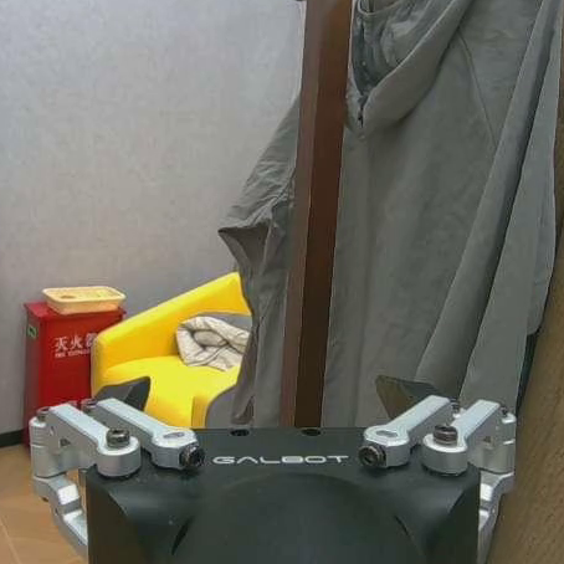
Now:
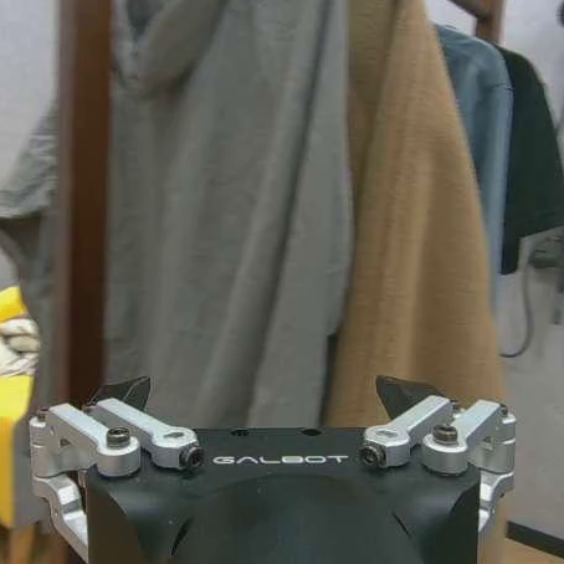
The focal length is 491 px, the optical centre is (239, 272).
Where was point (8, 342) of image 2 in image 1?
[194, 336]
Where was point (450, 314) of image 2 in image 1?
out of view
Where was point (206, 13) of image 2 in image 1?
[429, 69]
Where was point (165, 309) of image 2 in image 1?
[379, 306]
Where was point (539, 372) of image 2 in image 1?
out of view
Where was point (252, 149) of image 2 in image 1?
[465, 178]
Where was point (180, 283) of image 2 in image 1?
[394, 285]
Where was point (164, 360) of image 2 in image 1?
[376, 347]
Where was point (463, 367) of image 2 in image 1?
out of view
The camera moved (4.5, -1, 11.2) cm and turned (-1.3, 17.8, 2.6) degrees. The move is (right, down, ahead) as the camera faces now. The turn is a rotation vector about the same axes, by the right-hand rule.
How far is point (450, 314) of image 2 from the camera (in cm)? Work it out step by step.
Same point in image 1: out of view, so can't triangulate
Depth ~ 34.1 cm
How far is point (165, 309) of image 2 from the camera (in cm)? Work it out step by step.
Same point in image 1: (379, 306)
Lens distortion: small
With the camera's turn undone = (379, 306) rotated by (1.3, -17.8, -2.6) degrees = (224, 291)
Disparity in x = 224 - 165 = 59 px
Pixels from centre = 224 - 239 = -15 px
Depth = (focal length * move right - pixels from centre * move ahead) / disparity = (491 * 4.5 - (-15) * 11.2) / 59 = (2209.5 - (-168)) / 59 = 2377.5 / 59 = 40.3 cm
